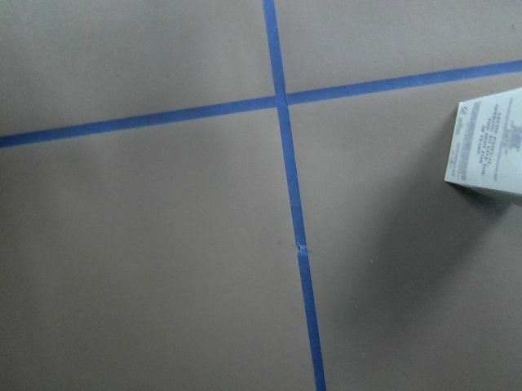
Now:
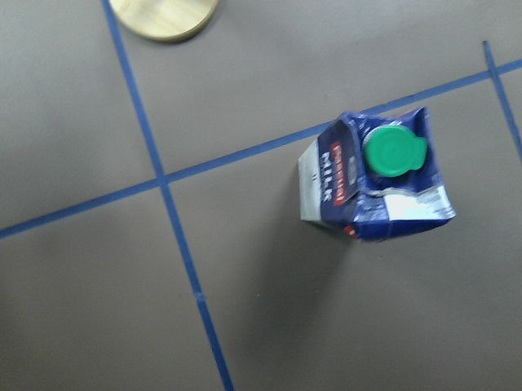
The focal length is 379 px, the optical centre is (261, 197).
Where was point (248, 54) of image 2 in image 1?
out of view
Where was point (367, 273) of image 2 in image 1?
[506, 258]
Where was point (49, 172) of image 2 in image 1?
[142, 63]
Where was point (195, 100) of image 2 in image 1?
[343, 0]
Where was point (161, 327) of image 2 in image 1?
[250, 276]
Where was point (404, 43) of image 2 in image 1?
out of view
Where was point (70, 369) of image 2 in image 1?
[138, 304]
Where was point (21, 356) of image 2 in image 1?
[84, 280]
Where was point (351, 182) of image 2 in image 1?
out of view
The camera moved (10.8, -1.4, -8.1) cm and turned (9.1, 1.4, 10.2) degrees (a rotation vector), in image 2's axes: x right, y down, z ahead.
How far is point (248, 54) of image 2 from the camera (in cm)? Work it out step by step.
Same point in image 1: out of view, so can't triangulate
Depth by eye ≈ 42.7 cm
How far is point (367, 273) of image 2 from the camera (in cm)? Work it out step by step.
Same point in image 1: (506, 258)
Lens distortion: small
Corrected for the turn = (506, 258) rotated by (-9.1, -1.4, -10.2) degrees = (512, 275)
Parallax in x = 512 - 367 = 145 px
Pixels from centre = 512 - 261 = 251 px
Depth = (focal length * move right - pixels from centre * move ahead) / parallax = (379 * 10.8 - 251 * (-8.1)) / 145 = (4093.2 - (-2033.1)) / 145 = 6126.3 / 145 = 42.3 cm
